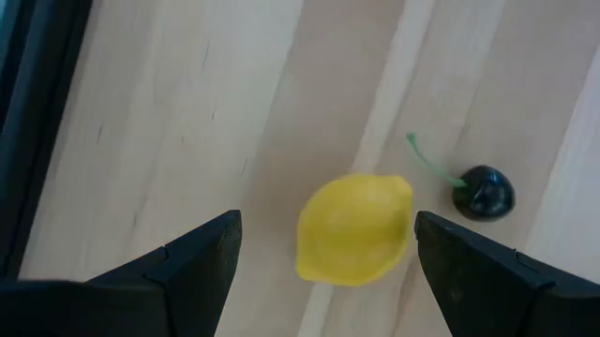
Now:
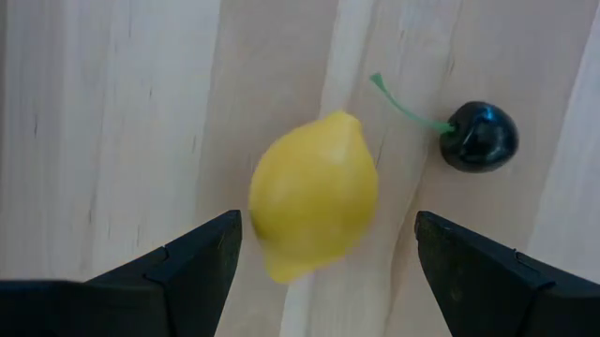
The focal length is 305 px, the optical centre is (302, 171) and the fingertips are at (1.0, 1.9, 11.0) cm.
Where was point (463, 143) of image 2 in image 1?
[474, 199]
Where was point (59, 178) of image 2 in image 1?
[112, 184]
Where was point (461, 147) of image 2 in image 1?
[472, 201]
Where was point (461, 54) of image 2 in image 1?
[474, 123]
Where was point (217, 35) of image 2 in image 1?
[280, 79]
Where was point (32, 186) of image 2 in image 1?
[84, 189]
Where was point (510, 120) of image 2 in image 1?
[509, 184]
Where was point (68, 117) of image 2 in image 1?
[132, 132]
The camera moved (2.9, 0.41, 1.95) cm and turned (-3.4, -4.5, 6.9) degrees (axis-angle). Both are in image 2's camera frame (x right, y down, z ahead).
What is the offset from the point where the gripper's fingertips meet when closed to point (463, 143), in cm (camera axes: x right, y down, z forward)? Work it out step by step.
In image 1: (474, 199)
Lens distortion: small
Without the rotation = (474, 199) rotated by (3.4, 4.5, -6.9) degrees = (508, 158)
Disparity in x = 508 - 463 = 45 px
Pixels from centre = 508 - 302 = 206 px
Depth = (focal length * move right - pixels from centre * move ahead) / disparity = (305 * 2.9 - 206 * 1.95) / 45 = (884.5 - 401.7) / 45 = 482.8 / 45 = 10.7 cm
Right of the camera = (x - centre x) * depth / focal length = (463 - 302) * 10.7 / 305 = 5.6 cm
Down from the camera = (y - centre y) * depth / focal length = (143 - 171) * 10.7 / 305 = -1.0 cm
From the fingertips = (right, down, depth) - fingertips = (5.6, -1.0, 10.7) - (1.0, 1.9, 11.0) = (4.6, -2.9, -0.3) cm
Between the fingers? no
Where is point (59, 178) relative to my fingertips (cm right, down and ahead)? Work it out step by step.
In image 1: (112, 184)
Lens distortion: small
Without the rotation = (112, 184) rotated by (3.4, 4.5, -6.9) degrees = (146, 186)
Disparity in x = 146 - 59 = 87 px
Pixels from centre = 146 - 302 = -156 px
Depth = (focal length * move right - pixels from centre * move ahead) / disparity = (305 * 2.9 - (-156) * 1.95) / 87 = (884.5 - (-304.2)) / 87 = 1188.7 / 87 = 13.7 cm
Right of the camera: about -11.1 cm
Down from the camera: about 0.3 cm
From the fingertips = (right, down, depth) - fingertips = (-11.1, 0.3, 13.7) - (1.0, 1.9, 11.0) = (-12.1, -1.6, 2.7) cm
Between the fingers? no
